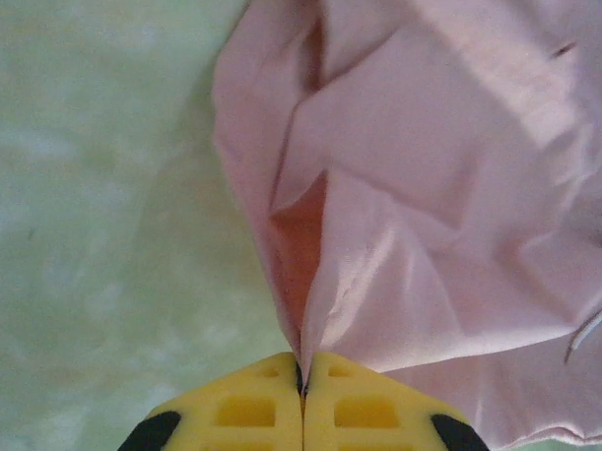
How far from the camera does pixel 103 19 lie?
15.5cm

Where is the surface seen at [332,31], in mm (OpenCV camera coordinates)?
(16, -99, 196)

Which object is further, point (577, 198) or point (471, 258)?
point (577, 198)

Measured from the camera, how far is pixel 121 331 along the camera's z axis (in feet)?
0.493

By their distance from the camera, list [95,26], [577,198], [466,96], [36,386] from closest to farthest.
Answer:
[36,386] → [95,26] → [466,96] → [577,198]

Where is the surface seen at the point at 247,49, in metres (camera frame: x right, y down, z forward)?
(-0.025, -0.084, 0.185)

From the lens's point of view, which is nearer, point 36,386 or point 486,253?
point 36,386

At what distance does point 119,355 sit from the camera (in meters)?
0.149

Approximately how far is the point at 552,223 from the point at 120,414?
29.0cm

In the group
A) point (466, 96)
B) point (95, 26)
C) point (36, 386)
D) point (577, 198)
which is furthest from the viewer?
point (577, 198)

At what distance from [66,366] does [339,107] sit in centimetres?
16.5

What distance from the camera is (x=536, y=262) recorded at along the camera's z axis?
25.6 centimetres

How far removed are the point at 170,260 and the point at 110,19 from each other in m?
0.102

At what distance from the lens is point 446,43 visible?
23.0 centimetres

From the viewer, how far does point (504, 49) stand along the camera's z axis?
24.4cm

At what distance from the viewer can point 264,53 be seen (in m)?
0.189

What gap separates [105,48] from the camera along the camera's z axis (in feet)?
0.508

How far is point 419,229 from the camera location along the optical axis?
0.723ft

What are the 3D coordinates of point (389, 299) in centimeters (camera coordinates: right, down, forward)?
(4.2, 3.5, 18.2)

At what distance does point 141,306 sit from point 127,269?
0.016 metres

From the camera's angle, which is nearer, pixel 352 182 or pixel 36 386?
pixel 36 386

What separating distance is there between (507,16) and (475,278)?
164 mm

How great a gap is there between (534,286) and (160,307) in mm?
230
